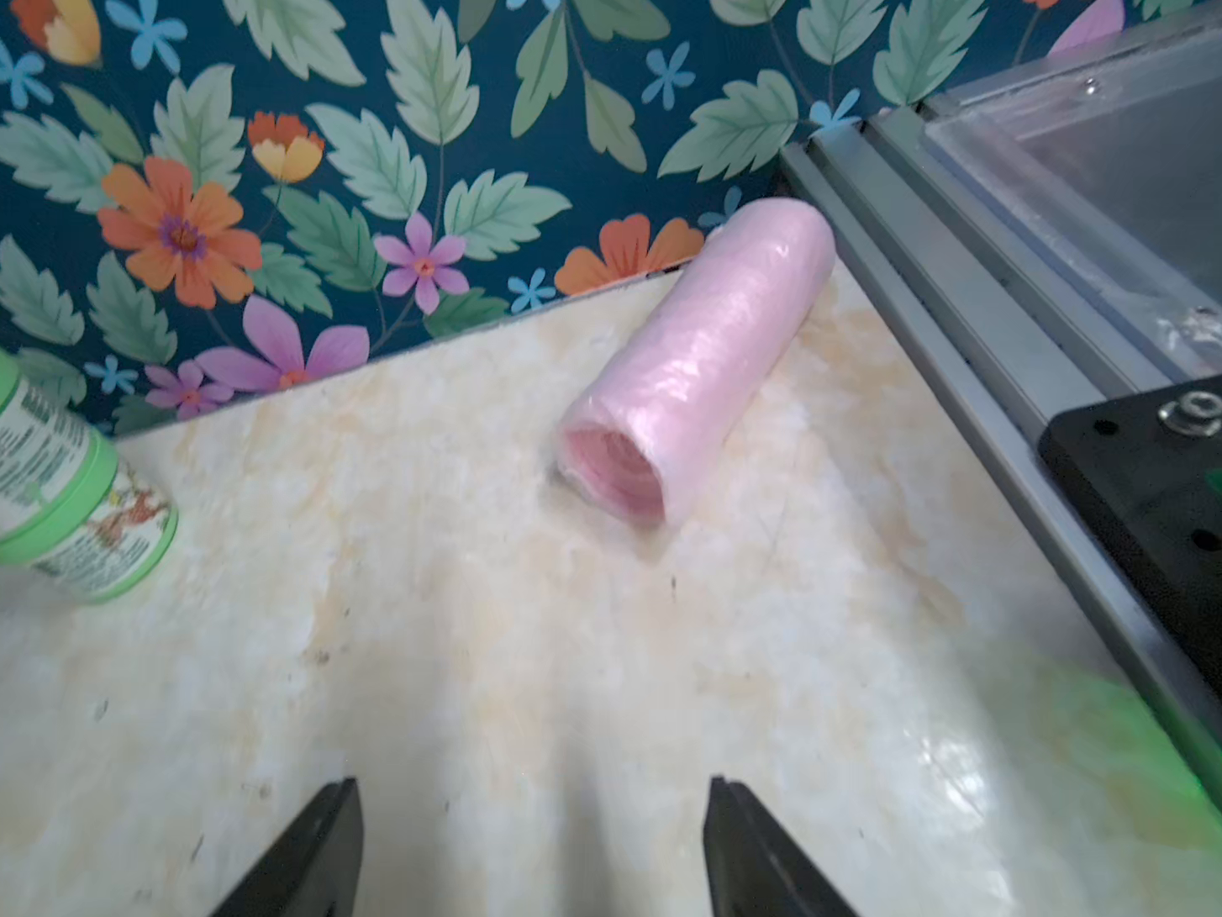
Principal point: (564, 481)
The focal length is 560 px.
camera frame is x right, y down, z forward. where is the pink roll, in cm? (3.5, -2.0, 19.2)
